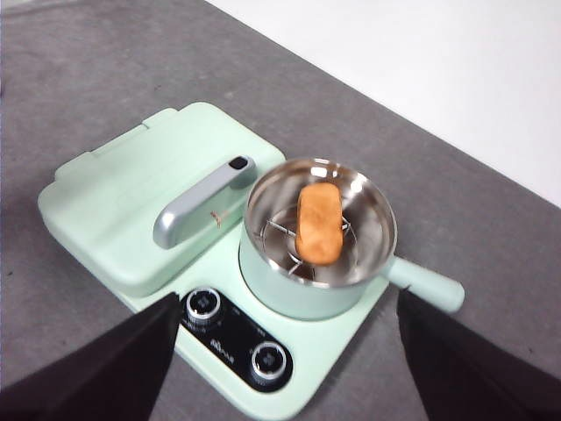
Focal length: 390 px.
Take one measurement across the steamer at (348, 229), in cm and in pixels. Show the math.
Physical span ≈ 14.7 cm
Opposite edges: (345, 167), (353, 303)
Span in the image = sqrt((353 - 345)^2 + (303 - 167)^2) = 136 px
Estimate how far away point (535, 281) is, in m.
0.567
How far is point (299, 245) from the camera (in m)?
0.397
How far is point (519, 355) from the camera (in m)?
0.495
